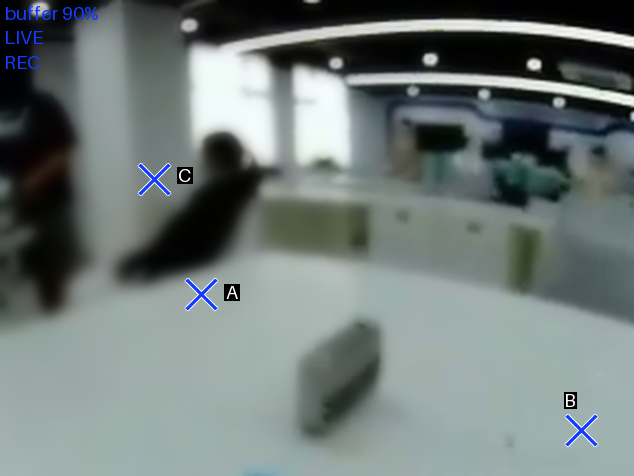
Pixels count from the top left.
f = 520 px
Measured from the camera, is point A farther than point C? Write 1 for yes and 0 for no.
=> 0
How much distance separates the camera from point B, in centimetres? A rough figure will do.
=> 44 centimeters
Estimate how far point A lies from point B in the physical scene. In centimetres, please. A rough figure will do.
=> 63 centimeters
